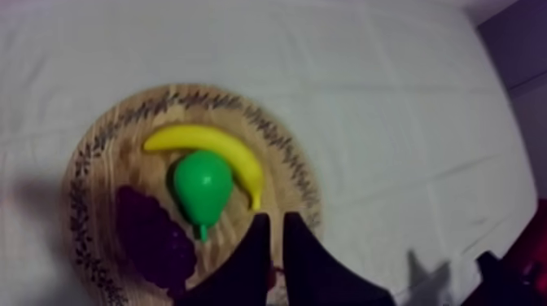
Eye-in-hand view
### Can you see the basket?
no

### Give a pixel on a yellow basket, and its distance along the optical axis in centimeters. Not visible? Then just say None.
None

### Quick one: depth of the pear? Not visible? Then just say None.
32.7 centimeters

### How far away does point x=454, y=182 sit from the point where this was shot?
57.9 centimeters

